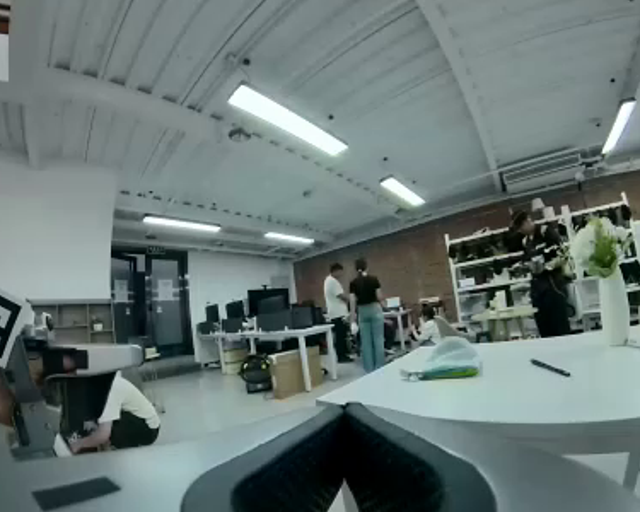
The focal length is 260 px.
- pen (x, y): column 546, row 367
- point column 318, row 320 to point column 441, row 91 dist: 3.10 m
